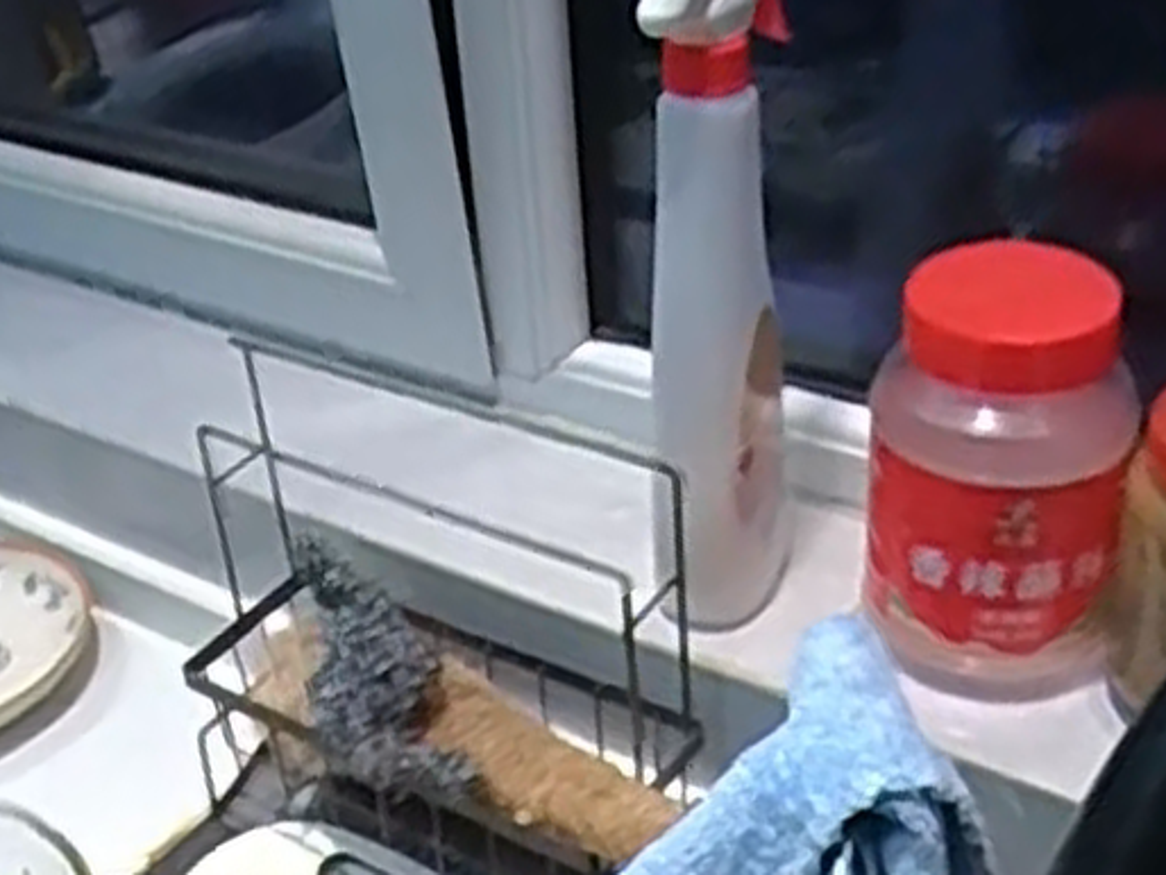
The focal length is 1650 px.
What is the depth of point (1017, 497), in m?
0.63
